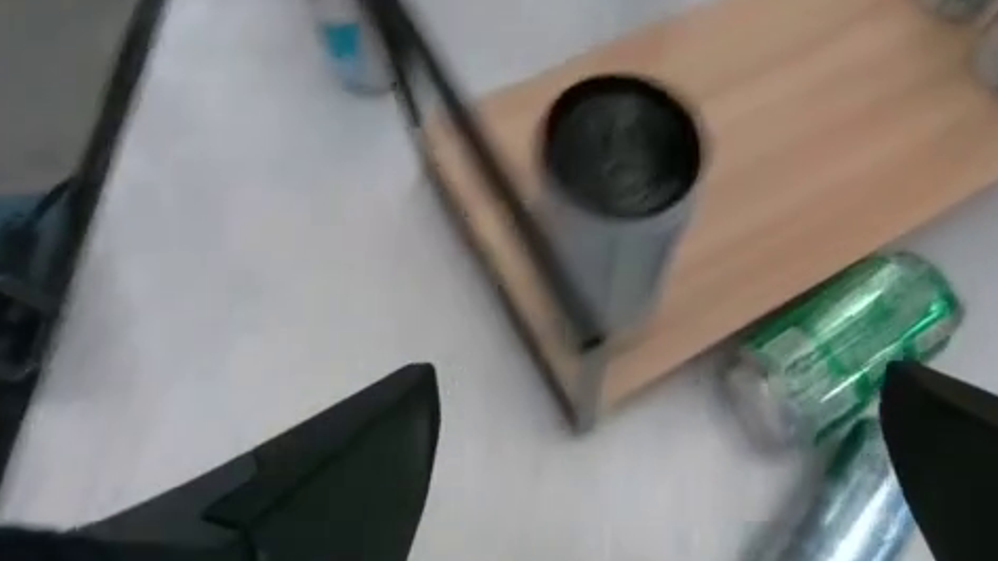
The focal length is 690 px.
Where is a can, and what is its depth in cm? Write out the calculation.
Location: (883, 315)
Edges: (736, 414), (949, 284)
Size in the image = √((949 − 736)² + (414 − 284)²) = 250 px
True size ≈ 13.4 cm
Distance = focal length × true size / size in the image = 690 × 13.4 / 250 = 37.0 cm
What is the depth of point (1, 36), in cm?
46.7
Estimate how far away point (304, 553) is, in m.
0.065
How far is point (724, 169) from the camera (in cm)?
40.4
